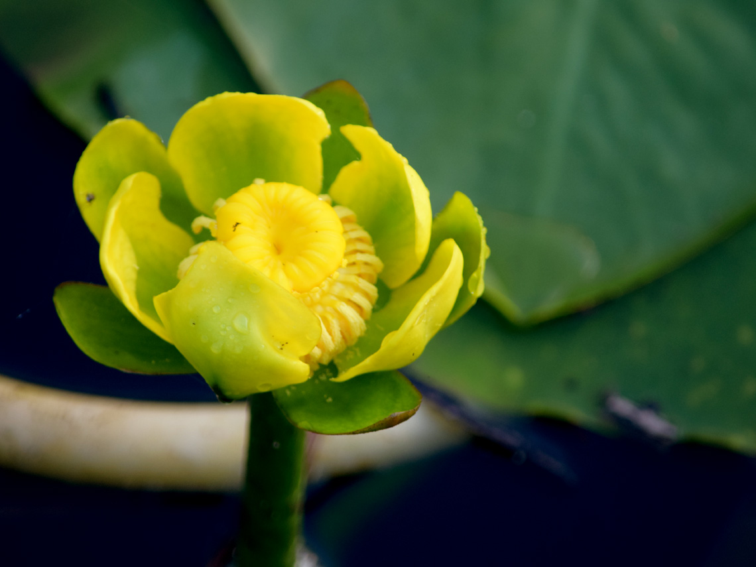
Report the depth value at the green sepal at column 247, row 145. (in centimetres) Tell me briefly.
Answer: The green sepal at column 247, row 145 sits about 11.5 centimetres away.
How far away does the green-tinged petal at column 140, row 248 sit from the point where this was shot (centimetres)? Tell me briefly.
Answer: 11.0 centimetres.
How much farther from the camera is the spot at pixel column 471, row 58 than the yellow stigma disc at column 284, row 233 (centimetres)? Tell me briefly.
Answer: 4.7 centimetres, approximately.
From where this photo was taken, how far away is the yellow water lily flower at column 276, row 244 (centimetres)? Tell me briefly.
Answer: It's about 10.6 centimetres away.
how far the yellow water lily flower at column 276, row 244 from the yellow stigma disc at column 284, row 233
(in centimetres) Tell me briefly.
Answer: Looks like 0.2 centimetres.
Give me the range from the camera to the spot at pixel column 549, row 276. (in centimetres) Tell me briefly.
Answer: The depth is 15.0 centimetres.
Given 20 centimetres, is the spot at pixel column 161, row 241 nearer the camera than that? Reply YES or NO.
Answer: YES
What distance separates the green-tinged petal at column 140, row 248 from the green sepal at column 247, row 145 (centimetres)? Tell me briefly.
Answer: approx 1.9 centimetres
